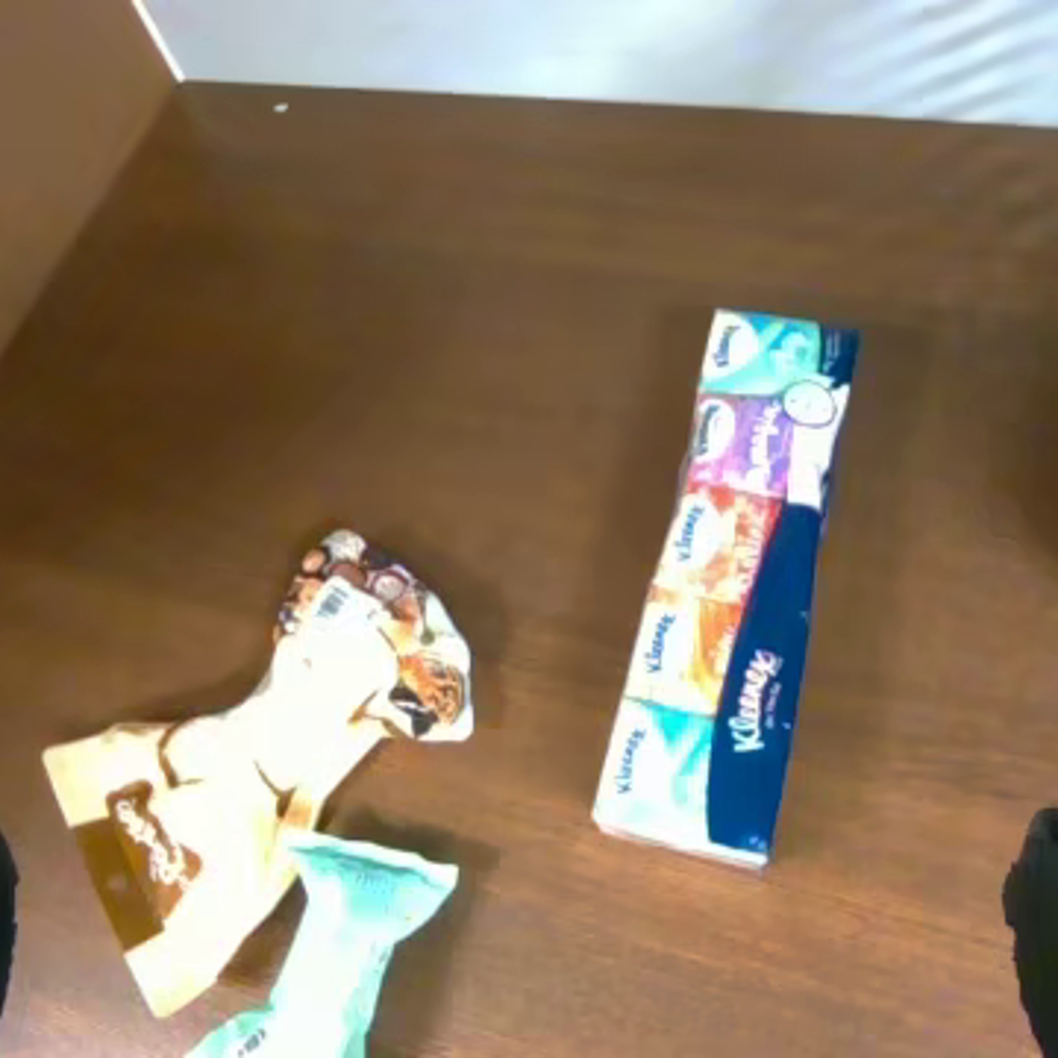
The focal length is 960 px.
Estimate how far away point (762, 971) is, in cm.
40.7
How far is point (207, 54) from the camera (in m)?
0.751
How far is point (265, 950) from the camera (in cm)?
45.0
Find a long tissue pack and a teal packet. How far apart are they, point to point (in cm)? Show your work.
Long tissue pack: pixel (739, 601), depth ≈ 42.6 cm
Teal packet: pixel (345, 938), depth ≈ 42.0 cm
Difference in the image plane ≈ 23.0 cm
Depth difference = 42.6 - 42.0 = 0.6 cm
Distance = √(difference in the image plane² + depth difference²) = √(23.0² + 0.6²) = 23.0 cm
